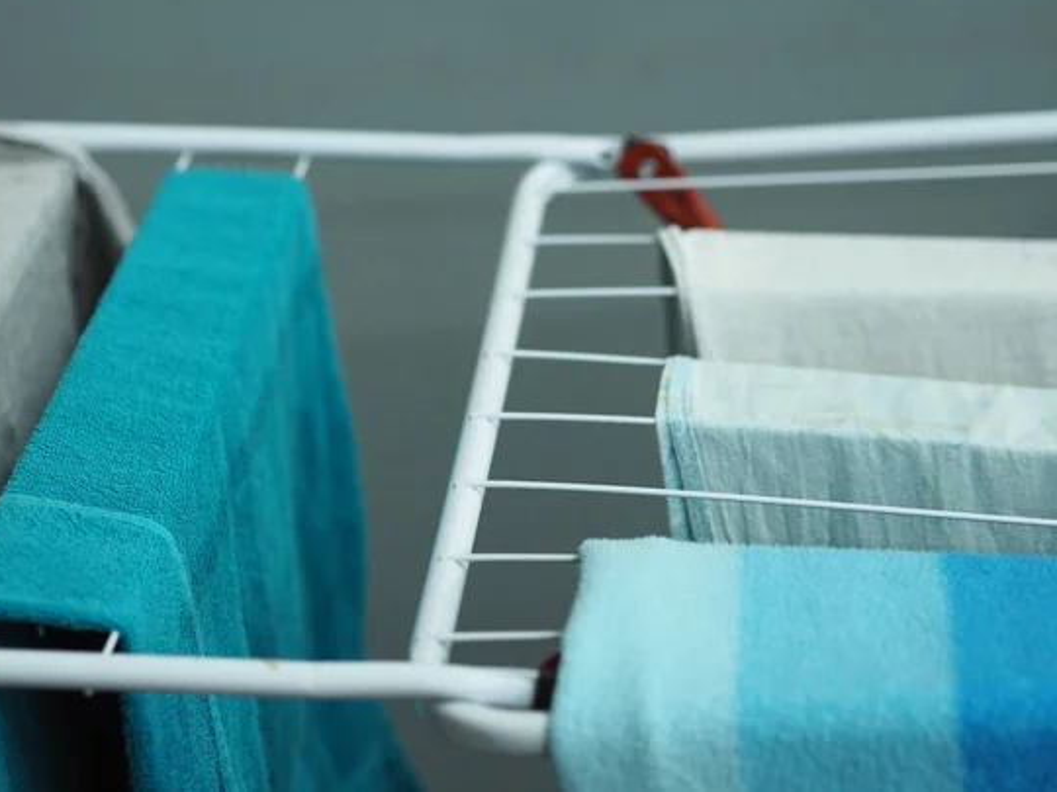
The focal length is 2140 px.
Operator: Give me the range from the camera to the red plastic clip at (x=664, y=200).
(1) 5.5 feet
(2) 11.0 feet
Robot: (1) 5.5 feet
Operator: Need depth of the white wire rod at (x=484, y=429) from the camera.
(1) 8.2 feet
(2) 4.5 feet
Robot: (2) 4.5 feet
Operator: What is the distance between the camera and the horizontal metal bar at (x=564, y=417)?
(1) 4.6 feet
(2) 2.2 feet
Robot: (1) 4.6 feet
